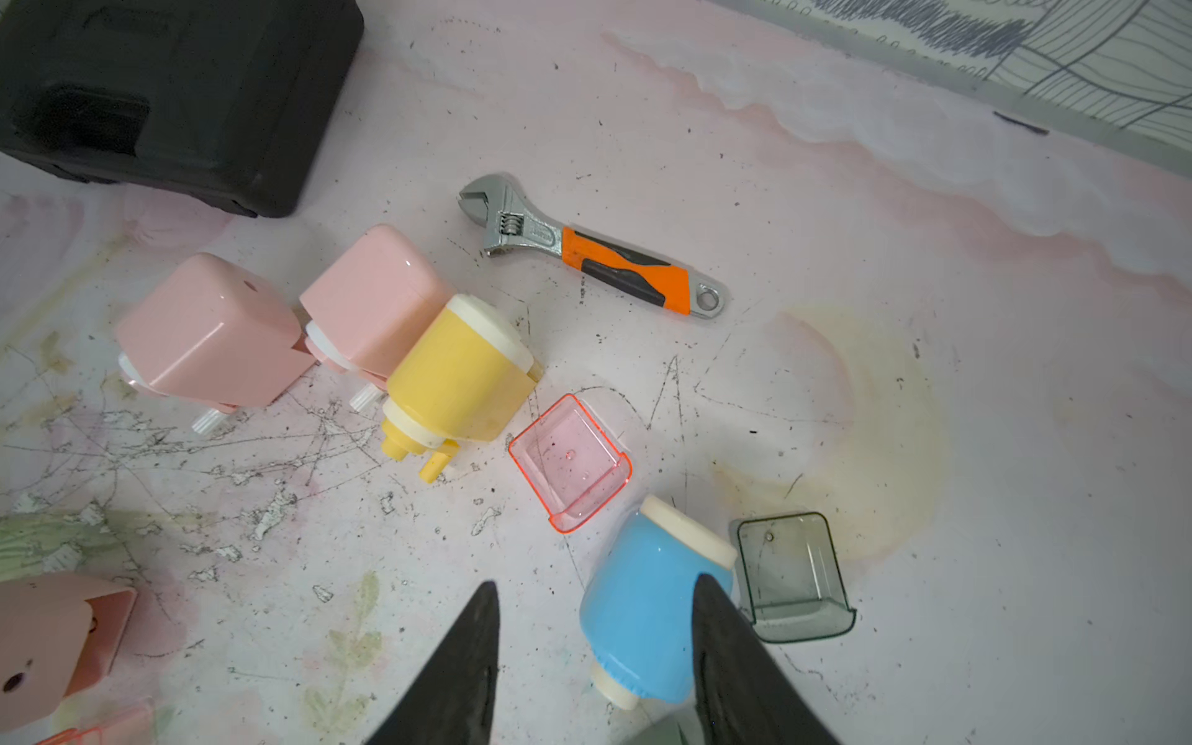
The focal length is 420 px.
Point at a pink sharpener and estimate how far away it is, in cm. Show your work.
Pixel: (577, 469)
Opposite edges: (532, 423), (602, 505)
Size in the image = √((602 - 532)² + (505 - 423)²) = 108 px
Real size ≈ 6.7 cm
Depth = focal length · real size / size in the image = 420 · 6.7 / 108 = 26.1 cm
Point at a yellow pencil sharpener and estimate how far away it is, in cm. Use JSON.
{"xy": [465, 379], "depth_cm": 20.7}
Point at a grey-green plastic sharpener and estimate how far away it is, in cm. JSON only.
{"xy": [792, 588], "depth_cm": 24.8}
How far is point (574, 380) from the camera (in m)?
0.284
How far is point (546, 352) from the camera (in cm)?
29.0
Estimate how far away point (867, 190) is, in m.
0.298
